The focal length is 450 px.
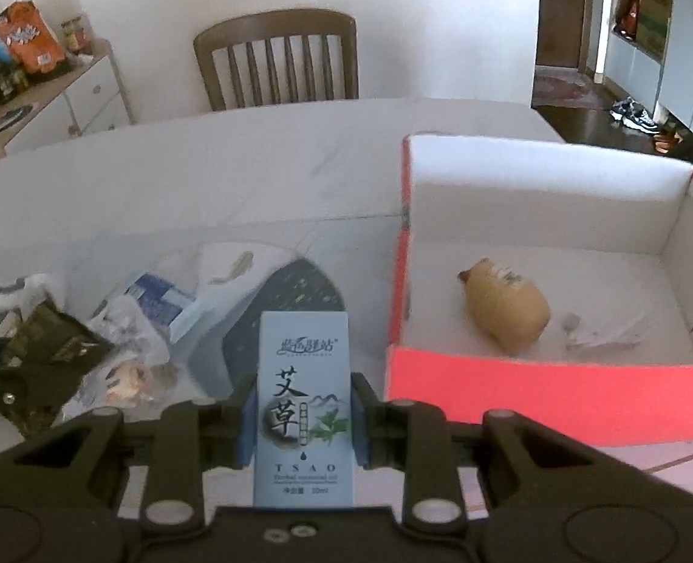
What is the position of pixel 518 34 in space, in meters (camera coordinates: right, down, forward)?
(0.533, -0.732, 1.143)

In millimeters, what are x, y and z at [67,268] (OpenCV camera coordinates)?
(-309, -14, 436)

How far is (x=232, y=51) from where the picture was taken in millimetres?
1138

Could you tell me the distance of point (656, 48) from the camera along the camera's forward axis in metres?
1.868

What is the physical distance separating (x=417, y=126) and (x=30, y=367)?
547mm

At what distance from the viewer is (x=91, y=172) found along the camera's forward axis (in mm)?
582

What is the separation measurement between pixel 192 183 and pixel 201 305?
0.225 meters

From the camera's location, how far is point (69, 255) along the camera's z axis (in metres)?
0.452

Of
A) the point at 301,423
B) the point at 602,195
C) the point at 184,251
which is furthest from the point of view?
the point at 184,251

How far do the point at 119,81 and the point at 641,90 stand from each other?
2.728 metres

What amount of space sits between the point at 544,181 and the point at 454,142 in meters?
0.088

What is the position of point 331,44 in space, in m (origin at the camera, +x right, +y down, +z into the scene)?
(-0.029, -0.659, 1.141)

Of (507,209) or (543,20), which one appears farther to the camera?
(543,20)

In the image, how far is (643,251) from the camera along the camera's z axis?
1.270 ft

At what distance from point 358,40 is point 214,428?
1302 mm

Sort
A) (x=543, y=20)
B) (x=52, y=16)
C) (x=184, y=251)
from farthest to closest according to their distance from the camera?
(x=543, y=20)
(x=52, y=16)
(x=184, y=251)

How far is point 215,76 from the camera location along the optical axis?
3.828ft

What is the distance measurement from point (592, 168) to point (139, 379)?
15.96 inches

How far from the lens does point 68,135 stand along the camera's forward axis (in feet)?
3.081

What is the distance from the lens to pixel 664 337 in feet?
1.056

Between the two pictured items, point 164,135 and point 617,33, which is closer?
point 164,135

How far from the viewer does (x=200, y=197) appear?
1.660 ft
